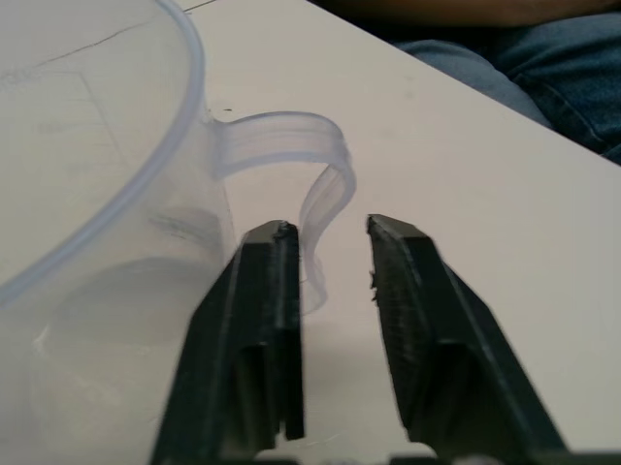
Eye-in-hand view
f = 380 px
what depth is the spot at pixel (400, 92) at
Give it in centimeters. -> 22.0cm.
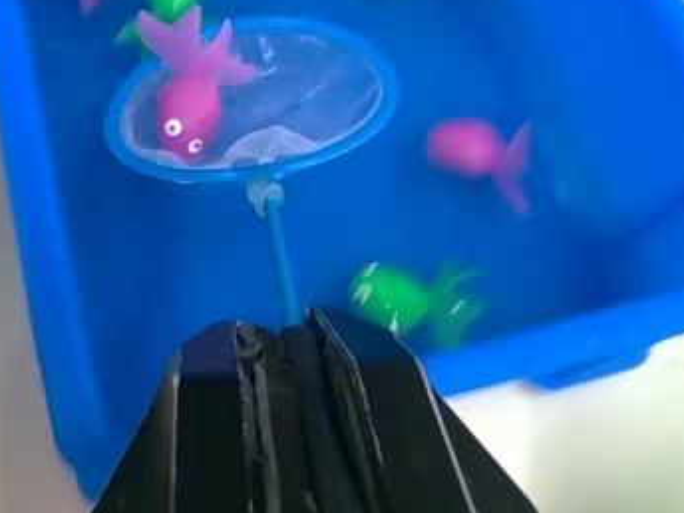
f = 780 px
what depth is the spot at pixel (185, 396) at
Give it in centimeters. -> 6.8cm.
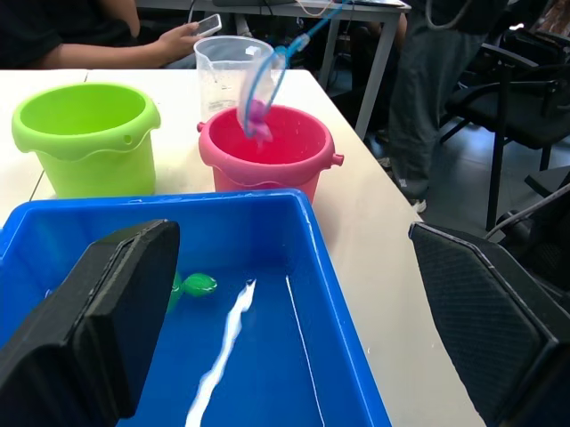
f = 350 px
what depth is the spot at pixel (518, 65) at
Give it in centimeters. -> 103.9cm.
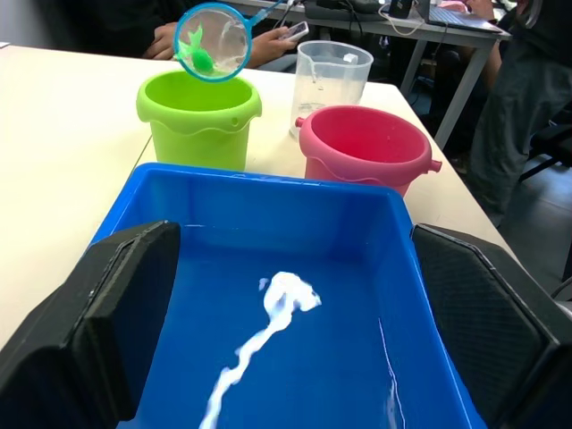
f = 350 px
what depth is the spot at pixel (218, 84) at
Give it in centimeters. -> 35.3cm.
